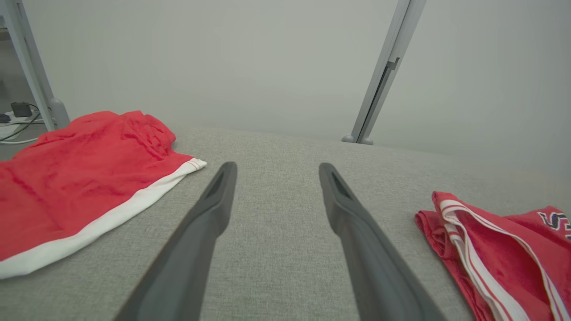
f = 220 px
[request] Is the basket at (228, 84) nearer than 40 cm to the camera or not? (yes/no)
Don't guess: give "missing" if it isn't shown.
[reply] missing
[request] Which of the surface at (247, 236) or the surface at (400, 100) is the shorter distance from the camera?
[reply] surface at (247, 236)
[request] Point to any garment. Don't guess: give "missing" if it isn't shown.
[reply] (491, 249)
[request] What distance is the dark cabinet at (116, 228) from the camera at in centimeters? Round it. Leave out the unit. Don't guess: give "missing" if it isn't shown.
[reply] missing
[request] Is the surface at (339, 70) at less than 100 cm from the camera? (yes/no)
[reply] Yes
